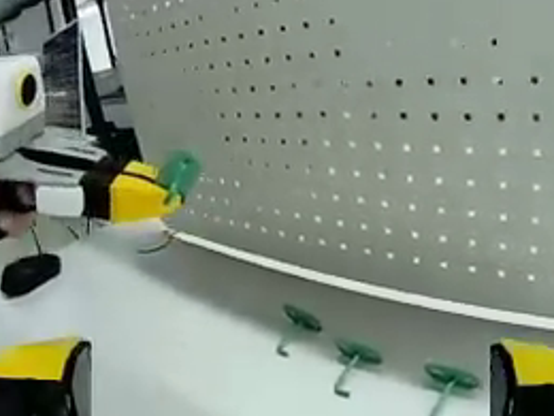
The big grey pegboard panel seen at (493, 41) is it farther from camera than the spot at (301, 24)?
No.

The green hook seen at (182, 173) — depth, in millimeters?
Maybe 296 millimeters.

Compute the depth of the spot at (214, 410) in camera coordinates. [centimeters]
Approximately 33.0 centimeters.

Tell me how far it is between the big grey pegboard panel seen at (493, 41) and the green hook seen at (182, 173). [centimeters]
Somewhere around 22.8 centimeters.

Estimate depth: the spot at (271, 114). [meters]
Roughly 0.417 meters.

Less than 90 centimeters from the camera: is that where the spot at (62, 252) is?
Yes.

